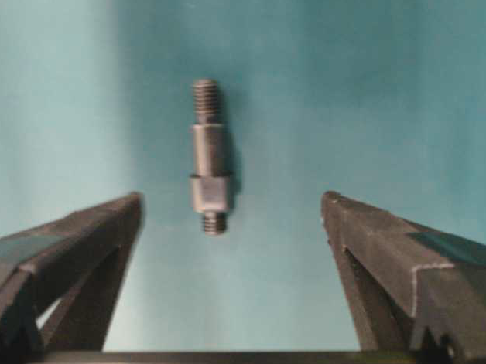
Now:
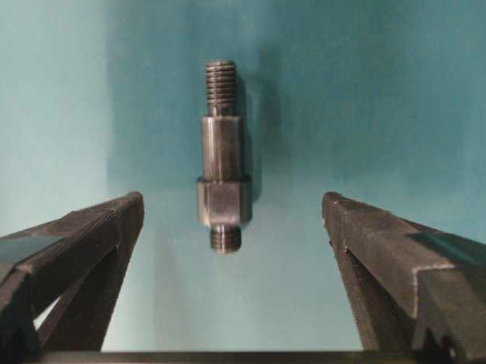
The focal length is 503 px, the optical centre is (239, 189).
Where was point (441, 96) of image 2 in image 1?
[386, 103]
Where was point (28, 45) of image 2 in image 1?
[51, 71]
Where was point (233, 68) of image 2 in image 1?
[216, 85]
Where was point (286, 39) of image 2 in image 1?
[259, 61]
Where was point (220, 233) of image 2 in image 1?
[209, 218]
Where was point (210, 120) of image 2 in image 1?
[198, 127]
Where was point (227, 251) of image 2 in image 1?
[216, 233]
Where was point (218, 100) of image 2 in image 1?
[204, 111]
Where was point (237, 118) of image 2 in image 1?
[222, 125]
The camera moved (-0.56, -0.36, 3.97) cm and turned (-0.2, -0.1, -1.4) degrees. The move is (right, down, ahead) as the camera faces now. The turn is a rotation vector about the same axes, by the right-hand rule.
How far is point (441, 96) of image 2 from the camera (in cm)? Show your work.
In image 1: (386, 103)
Lens distortion: small
With the camera's turn undone = (386, 103) rotated by (0.2, 0.1, 1.4) degrees = (389, 105)
Shift in x = 389 - 441 = -52 px
Pixels from centre = 389 - 239 = 150 px
Depth = (focal length * move right - pixels from centre * move ahead) / shift = (503 * (-0.56) - 150 * 3.97) / (-52) = (-281.68 - 595.5) / (-52) = -877.18 / (-52) = 16.9 cm
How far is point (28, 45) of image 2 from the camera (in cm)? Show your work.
In image 1: (51, 71)
Lens distortion: small
With the camera's turn undone = (51, 71) rotated by (0.2, 0.1, 1.4) degrees = (55, 65)
Shift in x = 55 - 28 = 27 px
Pixels from centre = 55 - 239 = -184 px
Depth = (focal length * move right - pixels from centre * move ahead) / shift = (503 * (-0.56) - (-184) * 3.97) / 27 = (-281.68 - (-730.48)) / 27 = 448.8 / 27 = 16.6 cm
